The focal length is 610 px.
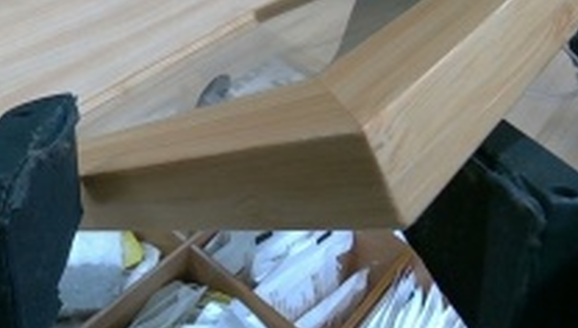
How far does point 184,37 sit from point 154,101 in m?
0.188

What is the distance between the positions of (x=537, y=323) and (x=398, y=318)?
0.167 metres

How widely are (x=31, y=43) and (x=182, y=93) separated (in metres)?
0.190

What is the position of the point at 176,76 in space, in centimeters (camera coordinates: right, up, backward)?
(-5.9, 4.6, -31.1)

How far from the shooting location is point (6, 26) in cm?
43.4

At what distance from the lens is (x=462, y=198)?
0.094 m

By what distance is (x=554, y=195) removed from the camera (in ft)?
0.257

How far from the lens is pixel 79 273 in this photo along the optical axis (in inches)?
9.38

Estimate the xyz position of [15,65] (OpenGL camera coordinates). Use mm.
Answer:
(-195, 70, -406)

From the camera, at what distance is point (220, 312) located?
0.231 m

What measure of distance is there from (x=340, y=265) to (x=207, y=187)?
0.194 m

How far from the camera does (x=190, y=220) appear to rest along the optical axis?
100 millimetres

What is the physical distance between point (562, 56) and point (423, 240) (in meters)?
0.515

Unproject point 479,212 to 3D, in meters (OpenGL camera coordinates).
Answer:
(0.026, -0.007, -0.090)

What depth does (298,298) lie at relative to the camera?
265 millimetres

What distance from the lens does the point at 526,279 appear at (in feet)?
0.266

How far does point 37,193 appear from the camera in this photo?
3.20 inches
